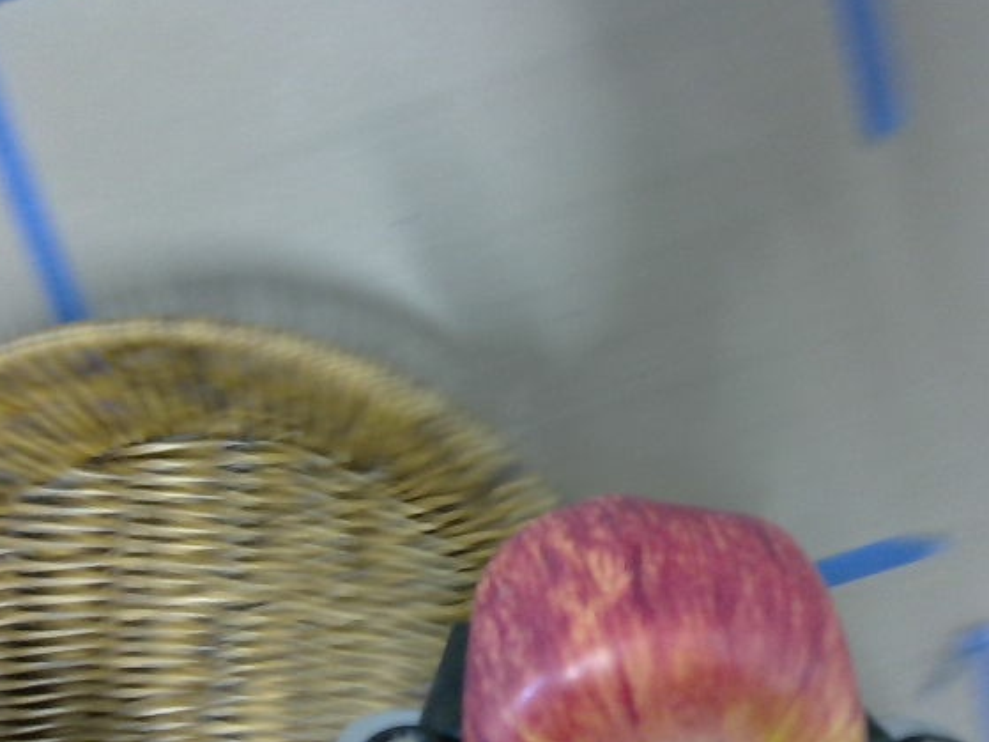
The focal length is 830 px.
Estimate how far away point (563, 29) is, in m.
0.23
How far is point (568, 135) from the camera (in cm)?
23.4
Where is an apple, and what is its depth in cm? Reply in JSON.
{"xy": [662, 677], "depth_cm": 10.3}
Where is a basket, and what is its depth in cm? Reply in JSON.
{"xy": [237, 528], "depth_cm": 25.0}
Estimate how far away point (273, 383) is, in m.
0.23
